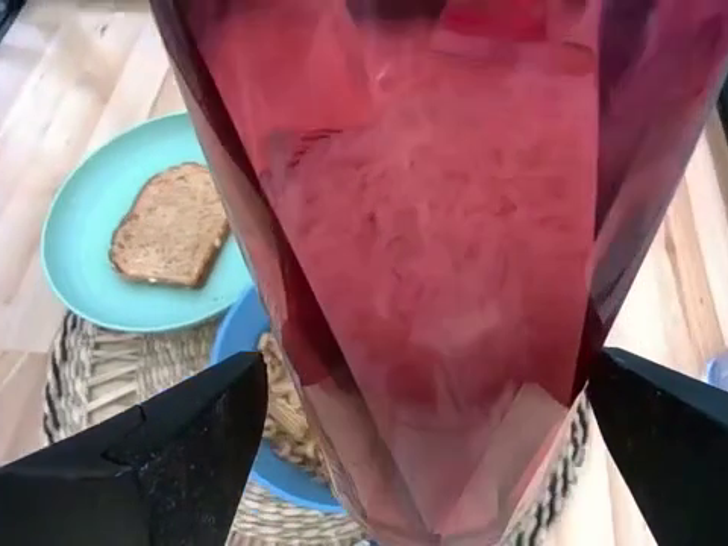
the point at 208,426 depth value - 0.08 m
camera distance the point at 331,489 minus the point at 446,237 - 0.20 m
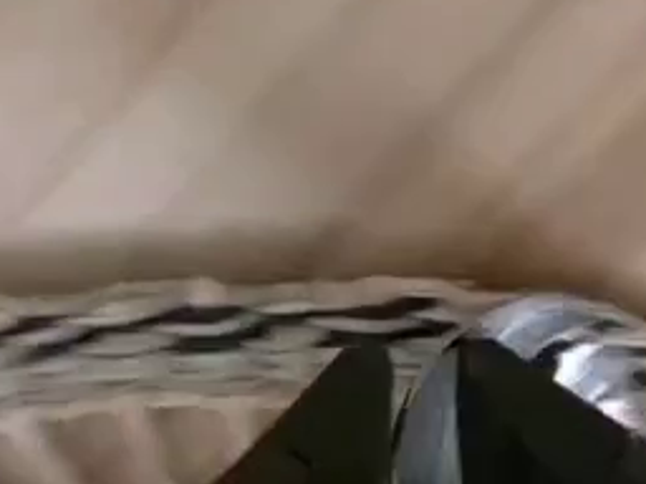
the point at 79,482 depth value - 0.14 m
